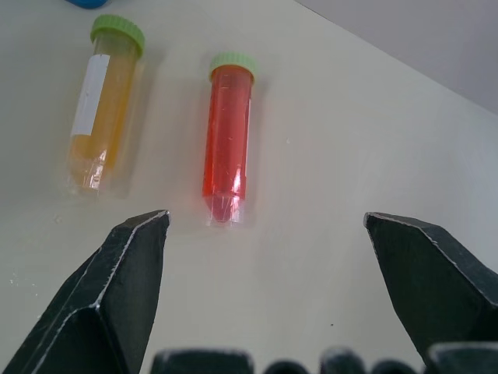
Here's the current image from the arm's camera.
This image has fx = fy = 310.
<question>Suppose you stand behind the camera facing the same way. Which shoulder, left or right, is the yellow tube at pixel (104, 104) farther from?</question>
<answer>right</answer>
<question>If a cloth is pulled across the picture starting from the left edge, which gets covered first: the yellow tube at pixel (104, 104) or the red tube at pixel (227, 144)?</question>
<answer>the yellow tube</answer>
